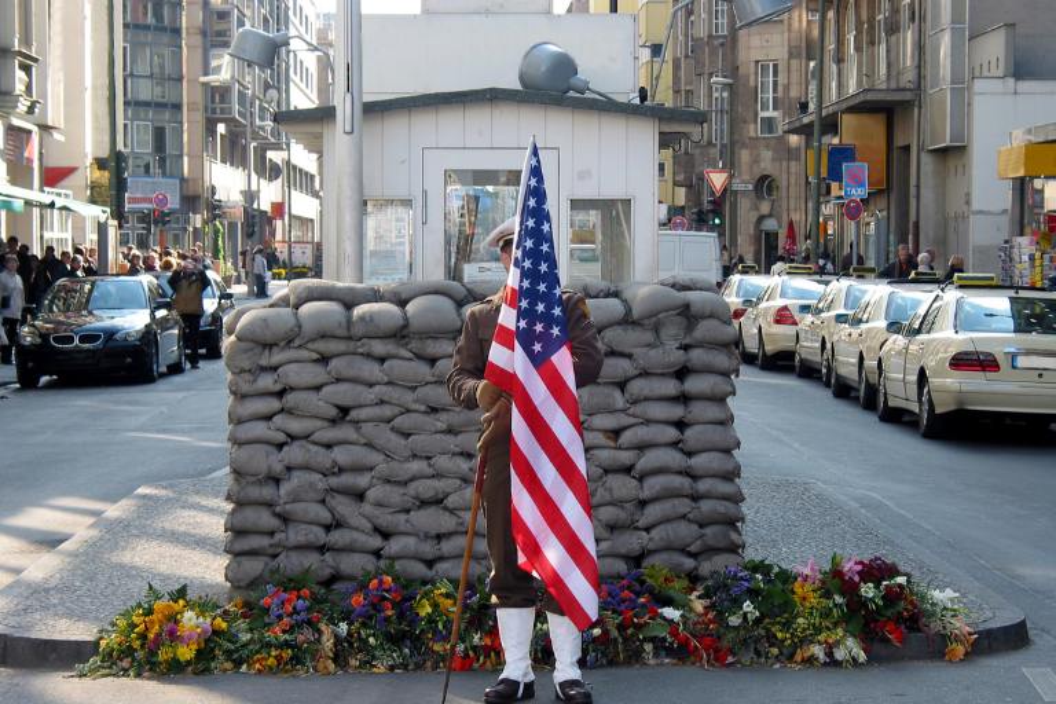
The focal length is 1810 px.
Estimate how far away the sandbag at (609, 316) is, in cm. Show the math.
Edge pixels: (591, 318), (626, 307)
Physical span ≈ 17.4 cm
Apparent span = √((626 - 591)² + (318 - 307)²) = 37 px
Distance from the camera = focal length · physical span / apparent span = 1810 · 17.4 / 37 = 851.2 cm
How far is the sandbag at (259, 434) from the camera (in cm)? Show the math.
Edge pixels: (228, 437), (289, 438)
Physical span ≈ 28.7 cm
Apparent span = √((289 - 228)² + (438 - 437)²) = 61 px
Distance from the camera = focal length · physical span / apparent span = 1810 · 28.7 / 61 = 851.6 cm
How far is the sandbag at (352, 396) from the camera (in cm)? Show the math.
Edge pixels: (318, 395), (376, 395)
Physical span ≈ 27.1 cm
Apparent span = 376 - 318 = 58 px
Distance from the camera = focal length · physical span / apparent span = 1810 · 27.1 / 58 = 845.7 cm
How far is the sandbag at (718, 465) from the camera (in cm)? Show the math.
Edge pixels: (688, 463), (740, 466)
Physical span ≈ 24.5 cm
Apparent span = √((740 - 688)² + (466 - 463)²) = 52 px
Distance from the camera = focal length · physical span / apparent span = 1810 · 24.5 / 52 = 852.8 cm
